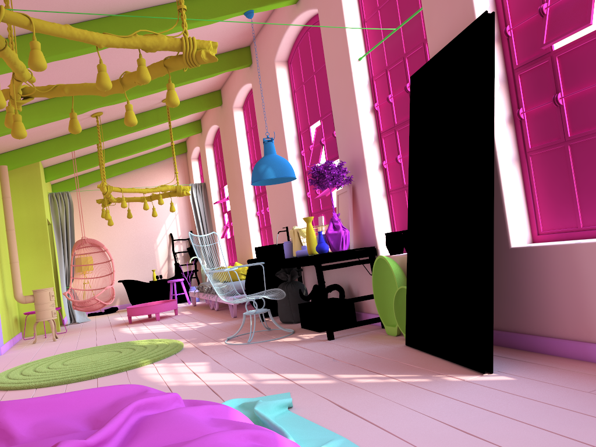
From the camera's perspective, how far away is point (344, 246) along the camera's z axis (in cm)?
520

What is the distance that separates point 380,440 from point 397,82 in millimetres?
3550

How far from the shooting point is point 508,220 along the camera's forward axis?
3.54 metres

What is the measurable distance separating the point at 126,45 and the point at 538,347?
337cm

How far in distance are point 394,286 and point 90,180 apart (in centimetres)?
1007

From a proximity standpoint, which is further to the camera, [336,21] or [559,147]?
[336,21]

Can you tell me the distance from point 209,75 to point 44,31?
4834mm

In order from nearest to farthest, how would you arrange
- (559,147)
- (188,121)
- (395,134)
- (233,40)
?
(559,147), (395,134), (233,40), (188,121)

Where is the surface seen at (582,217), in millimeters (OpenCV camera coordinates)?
(1787, -72, 3238)

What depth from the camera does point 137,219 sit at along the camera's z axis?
521 inches

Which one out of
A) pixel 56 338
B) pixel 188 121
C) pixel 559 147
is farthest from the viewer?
pixel 188 121

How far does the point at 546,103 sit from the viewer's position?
11.0 ft

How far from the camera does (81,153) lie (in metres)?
10.6

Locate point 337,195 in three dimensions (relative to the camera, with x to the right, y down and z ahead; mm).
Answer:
(446, -383, 5779)

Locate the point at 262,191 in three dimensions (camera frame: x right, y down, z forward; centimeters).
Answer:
(-62, -65, 897)

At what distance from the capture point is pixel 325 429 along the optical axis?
252cm

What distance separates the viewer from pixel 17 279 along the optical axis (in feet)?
26.2

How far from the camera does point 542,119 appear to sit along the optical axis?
3427 mm

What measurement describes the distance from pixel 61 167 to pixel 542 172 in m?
9.73

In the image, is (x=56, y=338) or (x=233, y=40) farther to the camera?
(x=56, y=338)

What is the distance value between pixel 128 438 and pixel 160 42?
2.77m

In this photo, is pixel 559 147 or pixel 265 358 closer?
pixel 559 147

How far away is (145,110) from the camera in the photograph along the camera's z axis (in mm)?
9282
